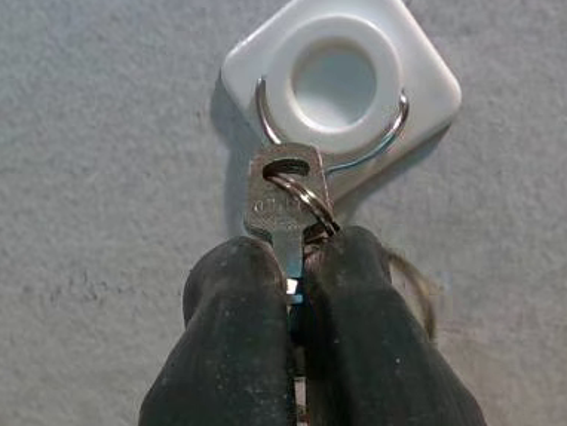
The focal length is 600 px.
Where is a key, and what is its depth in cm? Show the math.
Location: (287, 199)
Opposite edges: (247, 228), (330, 207)
Size in pixels = √((330 − 247)² + (228 − 207)²) = 86 px
Real size ≈ 1.6 cm
Depth = focal length × real size / size in pixels = 600 × 1.6 / 86 = 11.2 cm
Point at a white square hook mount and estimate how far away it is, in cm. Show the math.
Location: (343, 76)
Opposite edges: (286, 5), (394, 161)
Size in pixels = √((394 − 286)² + (161 − 5)²) = 190 px
Real size ≈ 4.0 cm
Depth = focal length × real size / size in pixels = 600 × 4.0 / 190 = 12.6 cm
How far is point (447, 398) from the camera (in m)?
0.064
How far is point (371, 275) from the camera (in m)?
0.086
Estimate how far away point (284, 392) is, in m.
0.063
